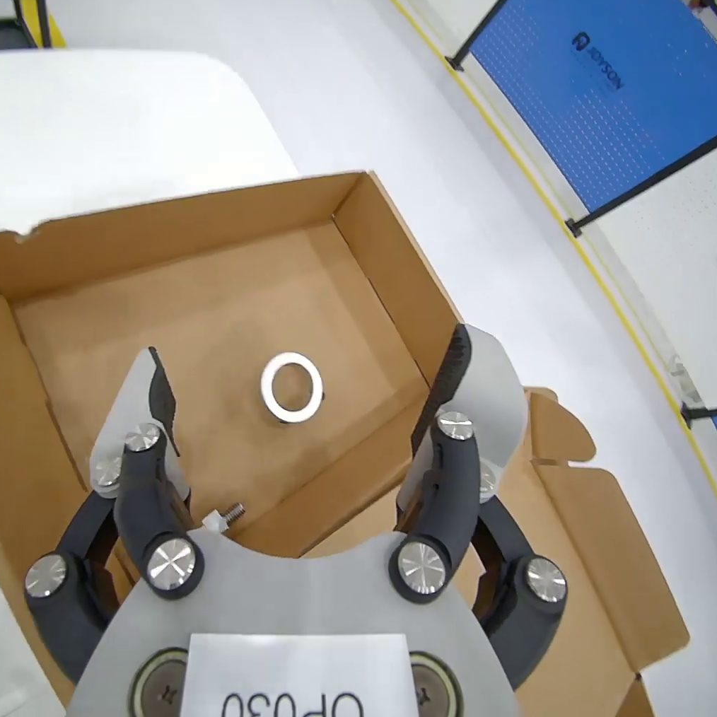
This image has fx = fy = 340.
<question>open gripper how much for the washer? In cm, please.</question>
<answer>4.9 cm</answer>
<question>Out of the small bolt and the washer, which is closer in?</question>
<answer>the small bolt</answer>
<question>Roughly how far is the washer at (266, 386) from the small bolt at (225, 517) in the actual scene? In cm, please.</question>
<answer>8.9 cm</answer>
